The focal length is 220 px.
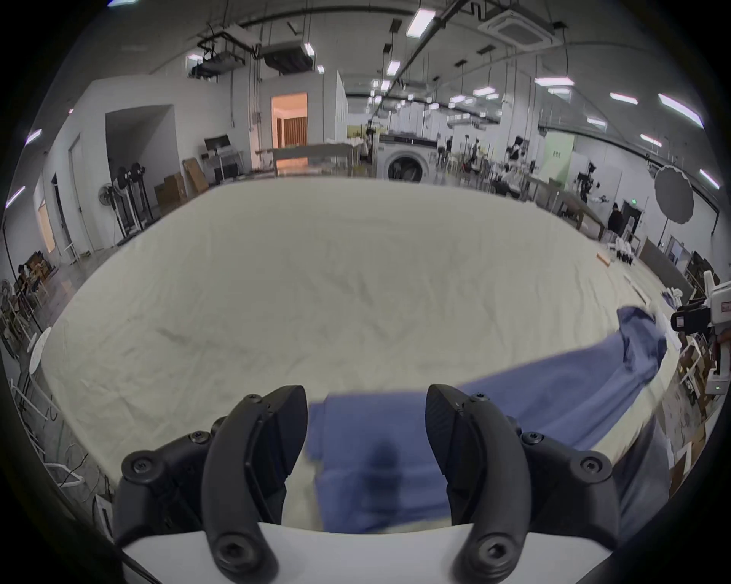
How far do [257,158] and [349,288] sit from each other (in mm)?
7182

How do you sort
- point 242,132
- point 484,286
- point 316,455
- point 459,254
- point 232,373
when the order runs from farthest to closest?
point 242,132 > point 459,254 > point 484,286 > point 232,373 > point 316,455

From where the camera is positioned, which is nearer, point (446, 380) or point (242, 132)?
point (446, 380)

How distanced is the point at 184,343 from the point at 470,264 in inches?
18.21

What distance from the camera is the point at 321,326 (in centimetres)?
24.2

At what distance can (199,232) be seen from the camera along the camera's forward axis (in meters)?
0.435

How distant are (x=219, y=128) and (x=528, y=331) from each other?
7.316 m

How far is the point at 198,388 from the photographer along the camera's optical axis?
6.27 inches

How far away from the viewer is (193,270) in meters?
0.307

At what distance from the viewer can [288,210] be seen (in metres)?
0.541

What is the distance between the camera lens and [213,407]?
15.0 cm

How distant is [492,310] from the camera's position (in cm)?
28.0

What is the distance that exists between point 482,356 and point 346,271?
0.731 ft

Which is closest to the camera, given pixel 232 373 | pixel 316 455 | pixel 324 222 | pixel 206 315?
pixel 316 455

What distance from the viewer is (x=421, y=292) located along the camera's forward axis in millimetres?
300

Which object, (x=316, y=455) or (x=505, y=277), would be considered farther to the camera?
(x=505, y=277)

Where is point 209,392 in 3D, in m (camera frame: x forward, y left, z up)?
(0.160, 0.154, -0.099)

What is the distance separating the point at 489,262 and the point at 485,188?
5.988 m

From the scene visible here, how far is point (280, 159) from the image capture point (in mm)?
1739

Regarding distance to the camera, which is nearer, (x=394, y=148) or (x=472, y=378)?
(x=472, y=378)

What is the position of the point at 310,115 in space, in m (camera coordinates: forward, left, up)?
(4.875, 1.670, 5.279)

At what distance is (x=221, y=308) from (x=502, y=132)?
27.264 ft

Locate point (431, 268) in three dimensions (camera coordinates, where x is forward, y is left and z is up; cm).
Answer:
(35.0, -11.1, 4.1)
